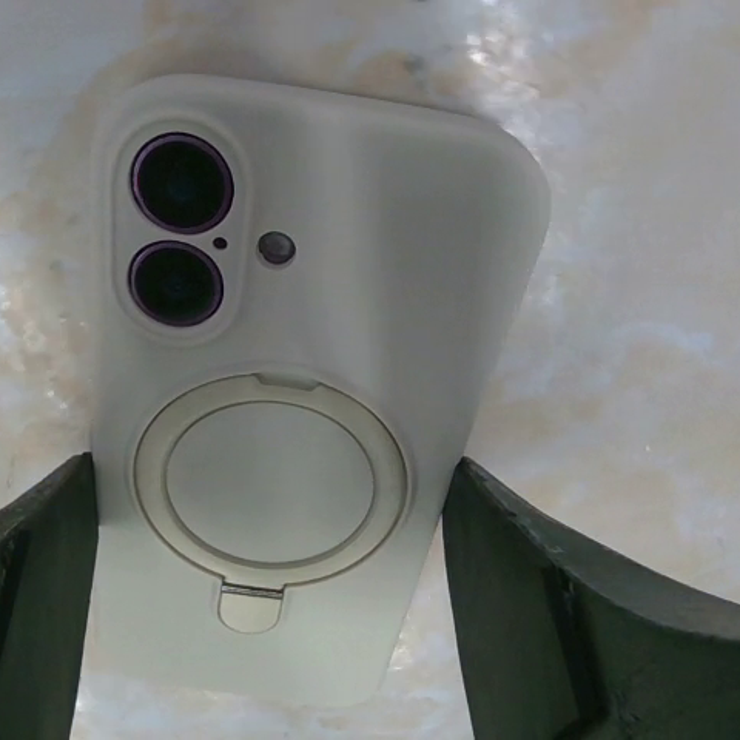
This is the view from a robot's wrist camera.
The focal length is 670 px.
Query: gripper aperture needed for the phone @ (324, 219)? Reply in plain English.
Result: About 8 cm.
